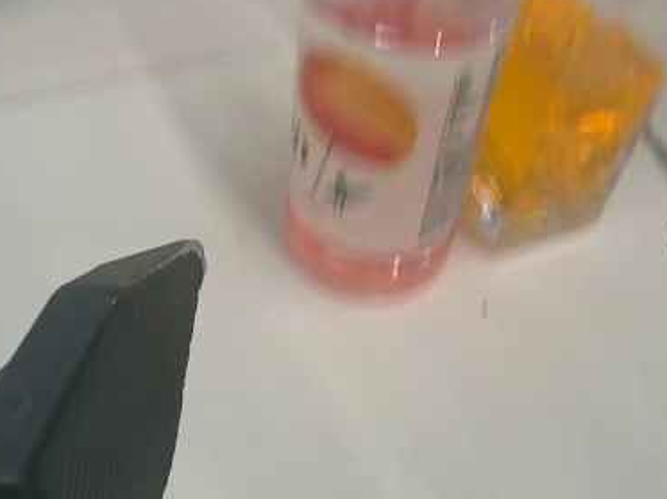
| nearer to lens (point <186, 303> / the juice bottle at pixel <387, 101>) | point <186, 303> |
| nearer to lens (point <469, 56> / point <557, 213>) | point <469, 56> |
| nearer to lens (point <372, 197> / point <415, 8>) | point <415, 8> |
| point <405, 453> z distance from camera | 8 inches |
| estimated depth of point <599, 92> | 9 inches |
